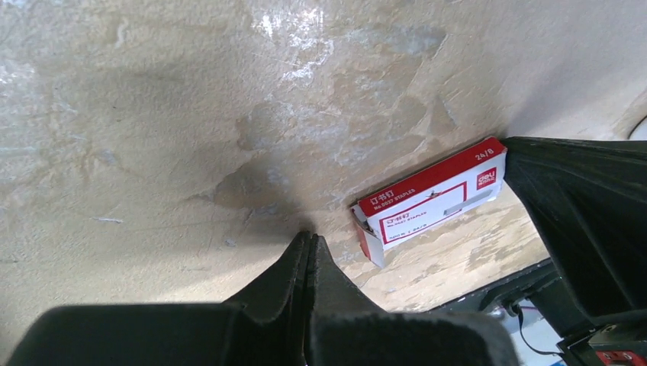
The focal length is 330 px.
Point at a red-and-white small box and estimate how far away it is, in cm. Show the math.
Location: (452, 186)
Edges: (360, 240), (506, 151)
Span in the image = sqrt((506 - 360)**2 + (240 - 151)**2) = 171 px
Physical span ~ 7.7 cm
Distance from the camera = focal length * physical span / span in the image = 330 * 7.7 / 171 = 14.9 cm
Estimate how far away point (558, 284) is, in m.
0.403
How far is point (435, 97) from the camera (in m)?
0.117
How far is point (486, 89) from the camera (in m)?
0.125
